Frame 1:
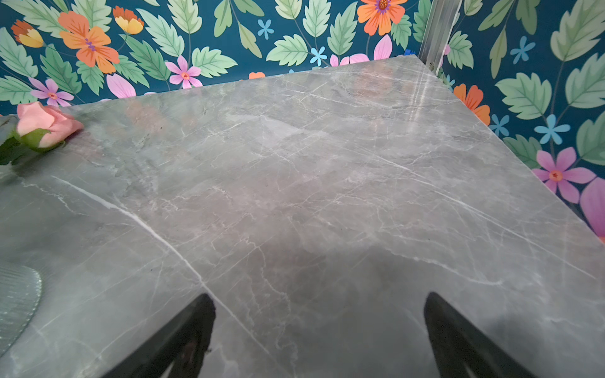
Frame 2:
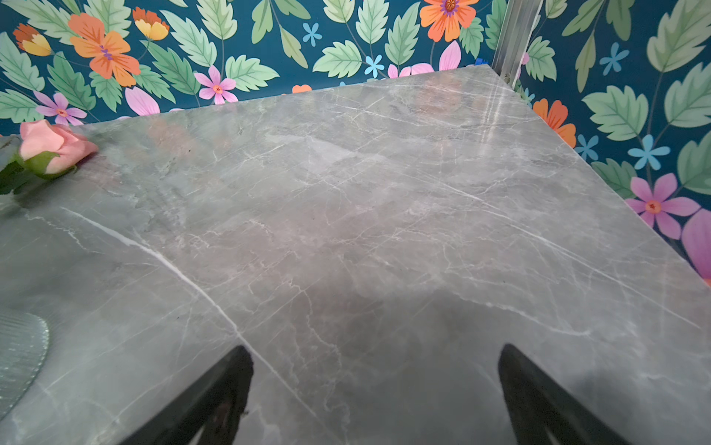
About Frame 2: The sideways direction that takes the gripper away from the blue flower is left.
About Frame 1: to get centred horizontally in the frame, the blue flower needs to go left.
